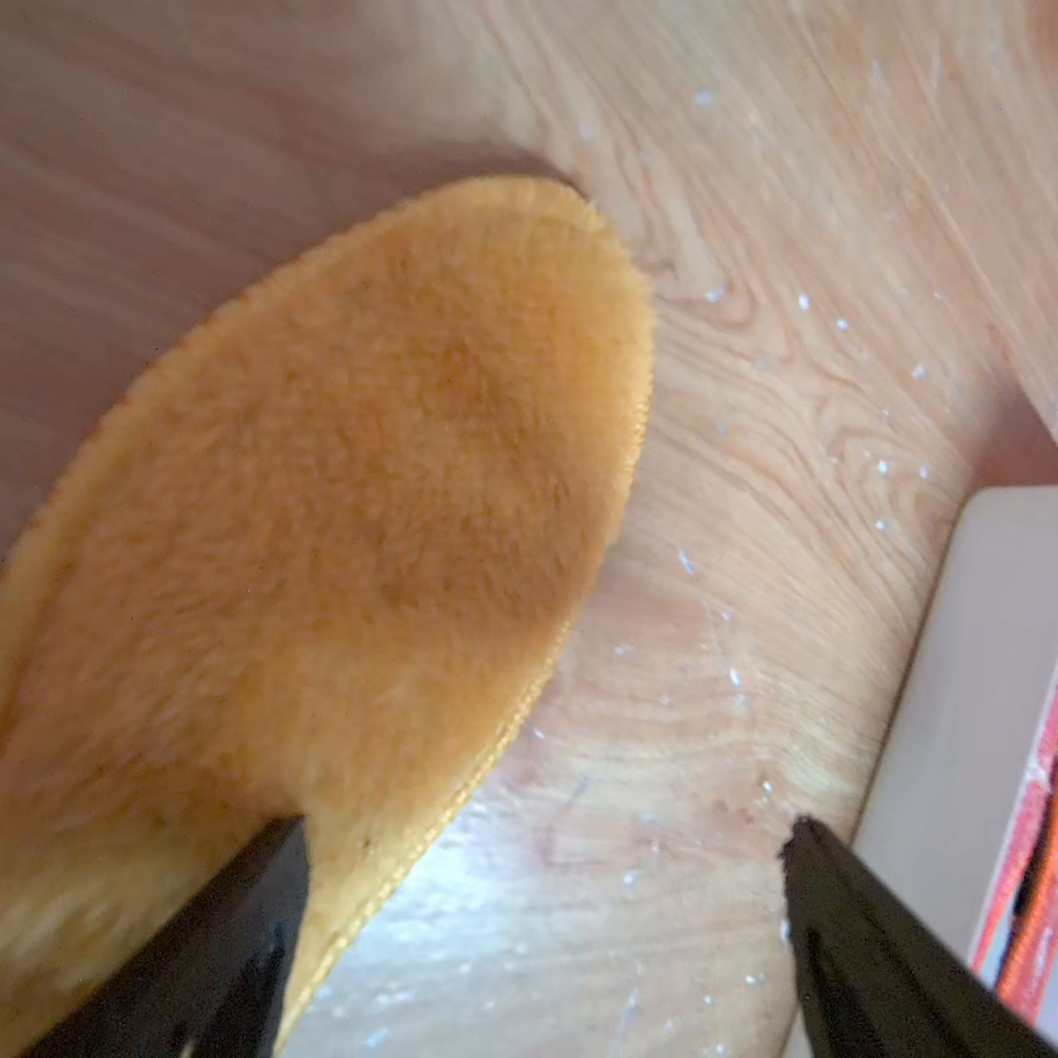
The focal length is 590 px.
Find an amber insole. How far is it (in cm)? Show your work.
Position in the image: (296, 582)
Endpoints: (35, 518), (459, 807)
Size in the image = sqrt((459 - 35)^2 + (807 - 518)^2) = 513 px
Physical size: about 8.0 cm
Depth = focal length * physical size / size in the image = 590 * 8.0 / 513 = 9.2 cm
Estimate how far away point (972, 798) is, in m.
0.185
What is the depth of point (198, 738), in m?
0.086
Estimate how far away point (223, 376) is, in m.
0.083
